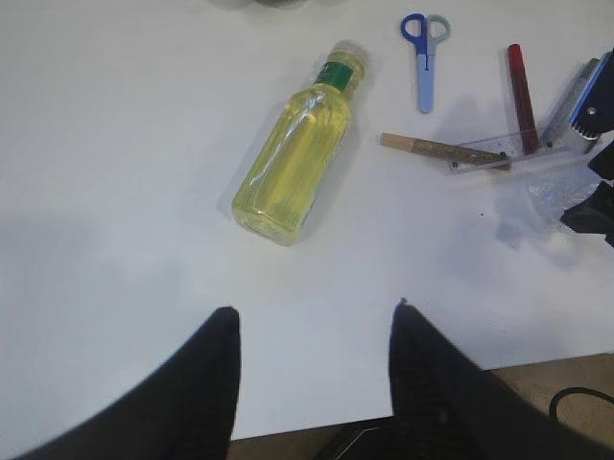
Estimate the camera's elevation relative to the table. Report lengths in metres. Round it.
Approx. 0.42 m
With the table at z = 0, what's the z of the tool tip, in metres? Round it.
Approx. 0.30 m
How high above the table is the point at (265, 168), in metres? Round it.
Approx. 0.06 m
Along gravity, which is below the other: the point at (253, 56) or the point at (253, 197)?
The point at (253, 56)
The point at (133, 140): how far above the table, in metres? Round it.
Approx. 0.00 m
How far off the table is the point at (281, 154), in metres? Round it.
Approx. 0.06 m
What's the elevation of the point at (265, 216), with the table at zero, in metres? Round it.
Approx. 0.06 m
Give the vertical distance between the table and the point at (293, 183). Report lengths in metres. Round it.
Approx. 0.06 m
